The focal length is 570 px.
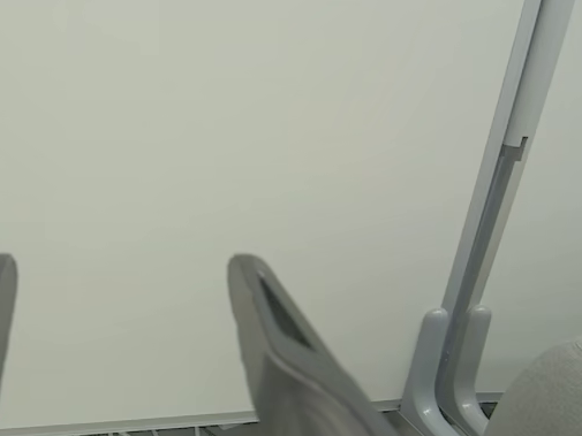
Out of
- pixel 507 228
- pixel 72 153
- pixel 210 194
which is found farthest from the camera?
pixel 507 228

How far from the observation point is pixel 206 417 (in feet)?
2.72

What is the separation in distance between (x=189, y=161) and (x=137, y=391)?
1.110 feet

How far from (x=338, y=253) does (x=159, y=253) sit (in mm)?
255

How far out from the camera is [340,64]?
0.73 meters

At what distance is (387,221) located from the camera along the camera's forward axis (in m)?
0.84

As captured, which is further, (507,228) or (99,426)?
(507,228)

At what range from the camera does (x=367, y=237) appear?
2.745 ft

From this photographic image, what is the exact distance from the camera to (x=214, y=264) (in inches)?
29.48

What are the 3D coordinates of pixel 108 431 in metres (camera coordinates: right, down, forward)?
(-0.257, 0.311, 0.766)

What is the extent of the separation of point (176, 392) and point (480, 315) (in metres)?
0.49

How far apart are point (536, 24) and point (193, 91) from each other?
1.556 ft

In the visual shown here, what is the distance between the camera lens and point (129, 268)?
0.70m

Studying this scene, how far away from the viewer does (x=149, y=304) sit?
0.73 meters

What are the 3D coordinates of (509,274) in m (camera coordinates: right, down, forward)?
(0.326, 0.089, 0.977)

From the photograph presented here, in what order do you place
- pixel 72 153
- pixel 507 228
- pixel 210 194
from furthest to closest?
pixel 507 228
pixel 210 194
pixel 72 153

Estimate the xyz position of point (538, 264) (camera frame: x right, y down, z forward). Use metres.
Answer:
(0.372, 0.073, 0.993)

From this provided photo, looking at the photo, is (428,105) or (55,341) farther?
(428,105)

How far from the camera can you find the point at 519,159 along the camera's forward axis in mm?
898

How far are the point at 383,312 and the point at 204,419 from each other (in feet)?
1.02

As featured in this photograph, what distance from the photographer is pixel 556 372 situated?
67.7cm

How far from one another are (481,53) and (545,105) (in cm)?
14.0
